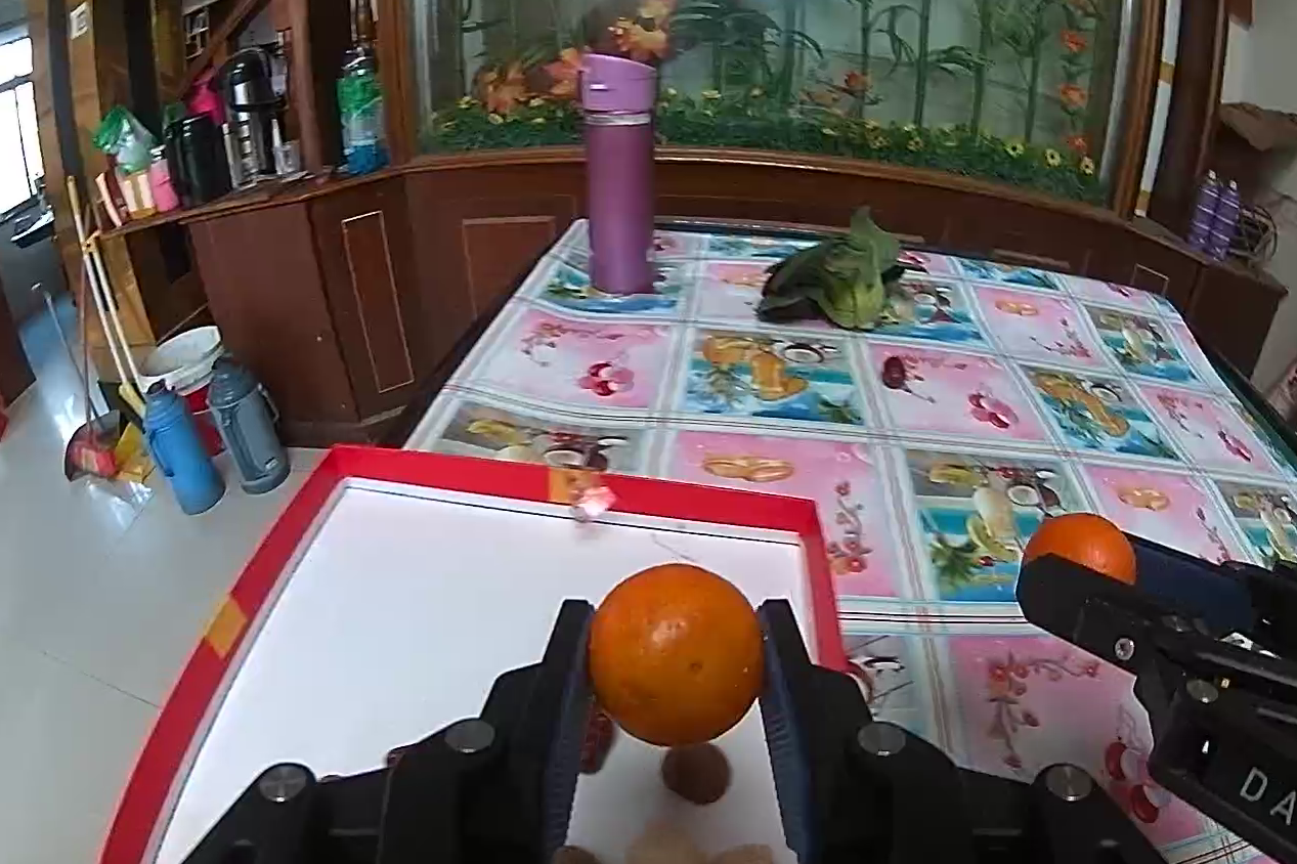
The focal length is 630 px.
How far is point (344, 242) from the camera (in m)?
1.27
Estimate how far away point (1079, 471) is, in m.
0.38
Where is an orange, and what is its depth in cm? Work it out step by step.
Location: (675, 644)
Edges: (588, 654), (762, 654)
Size in pixels = 762 − 588 = 174 px
Real size ≈ 3.0 cm
Distance = focal length × real size ÷ size in pixels = 630 × 3.0 ÷ 174 = 10.9 cm
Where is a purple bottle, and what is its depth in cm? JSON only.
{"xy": [617, 89], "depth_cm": 45.8}
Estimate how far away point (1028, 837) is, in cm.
6.0
